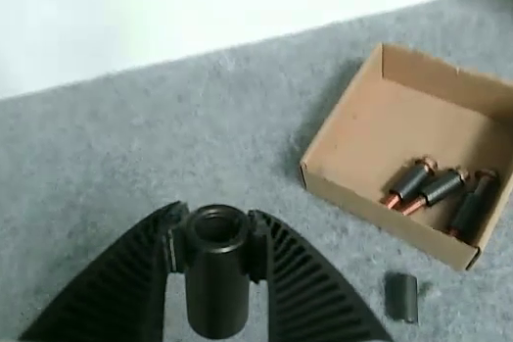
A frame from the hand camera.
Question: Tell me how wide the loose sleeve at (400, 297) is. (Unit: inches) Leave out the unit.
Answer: 1.0

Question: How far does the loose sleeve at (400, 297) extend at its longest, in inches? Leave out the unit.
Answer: 1.4

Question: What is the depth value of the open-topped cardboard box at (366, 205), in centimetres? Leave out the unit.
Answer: 36.6

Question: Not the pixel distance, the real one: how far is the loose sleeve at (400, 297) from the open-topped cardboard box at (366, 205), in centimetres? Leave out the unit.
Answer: 7.4

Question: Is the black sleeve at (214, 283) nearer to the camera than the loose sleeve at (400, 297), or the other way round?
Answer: black sleeve

